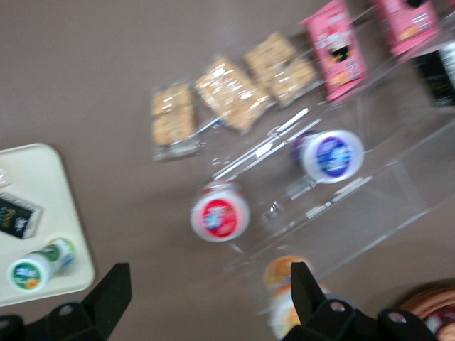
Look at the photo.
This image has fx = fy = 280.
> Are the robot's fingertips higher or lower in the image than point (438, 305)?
Higher.
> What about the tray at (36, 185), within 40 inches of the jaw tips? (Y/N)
Y.
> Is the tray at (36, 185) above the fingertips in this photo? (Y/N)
Y.
